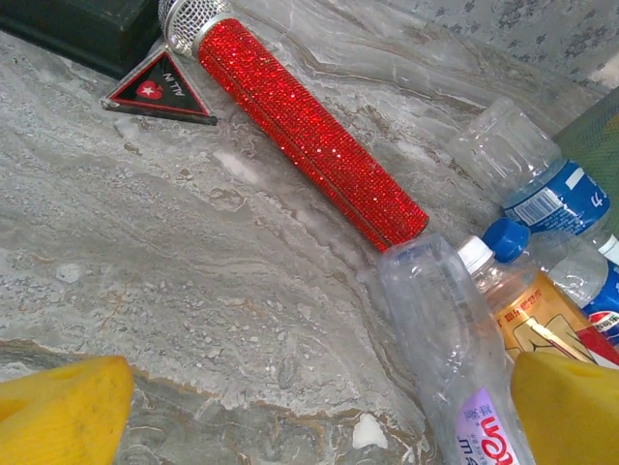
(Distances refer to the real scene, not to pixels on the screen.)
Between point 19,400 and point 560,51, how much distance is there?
643 millimetres

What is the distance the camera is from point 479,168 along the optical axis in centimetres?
30.4

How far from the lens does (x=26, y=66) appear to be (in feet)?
0.738

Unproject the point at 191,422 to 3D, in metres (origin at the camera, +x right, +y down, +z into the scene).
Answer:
(-0.059, 0.091, 0.180)

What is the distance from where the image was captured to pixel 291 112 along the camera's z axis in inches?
9.44

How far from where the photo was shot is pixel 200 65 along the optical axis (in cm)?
27.1

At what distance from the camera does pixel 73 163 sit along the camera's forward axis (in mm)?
211

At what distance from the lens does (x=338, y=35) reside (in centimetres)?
35.3

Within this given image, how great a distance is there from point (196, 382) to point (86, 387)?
0.388 feet

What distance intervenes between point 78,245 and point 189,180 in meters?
0.071

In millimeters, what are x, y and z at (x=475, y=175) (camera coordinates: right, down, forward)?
(138, -49, 325)

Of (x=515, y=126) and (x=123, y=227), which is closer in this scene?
(x=123, y=227)

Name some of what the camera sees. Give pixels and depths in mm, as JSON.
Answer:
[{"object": "purple-printed bottle", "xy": [445, 329], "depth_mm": 202}, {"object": "triangle tag", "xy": [161, 92], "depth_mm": 244}, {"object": "orange-labelled bottle", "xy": [537, 320], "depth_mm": 219}, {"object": "red glitter stick", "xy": [309, 126], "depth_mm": 240}]

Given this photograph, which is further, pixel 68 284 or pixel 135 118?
pixel 135 118

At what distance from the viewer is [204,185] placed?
23.6 cm

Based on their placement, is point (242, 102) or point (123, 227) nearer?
point (123, 227)

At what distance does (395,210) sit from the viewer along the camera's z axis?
238 millimetres

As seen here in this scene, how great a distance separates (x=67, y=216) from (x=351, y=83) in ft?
0.791
